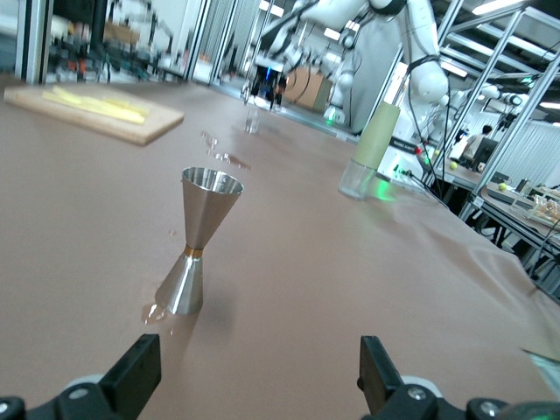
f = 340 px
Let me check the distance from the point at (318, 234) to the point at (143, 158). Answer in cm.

Close to 31.9 cm.

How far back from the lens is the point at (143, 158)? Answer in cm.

Around 56.9 cm.

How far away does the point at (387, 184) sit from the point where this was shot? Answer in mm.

1188 mm.

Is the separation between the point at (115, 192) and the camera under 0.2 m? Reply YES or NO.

NO

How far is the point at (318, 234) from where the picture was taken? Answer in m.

I'd estimate 0.545 m.

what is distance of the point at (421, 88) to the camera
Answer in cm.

It's about 108.2 cm away.

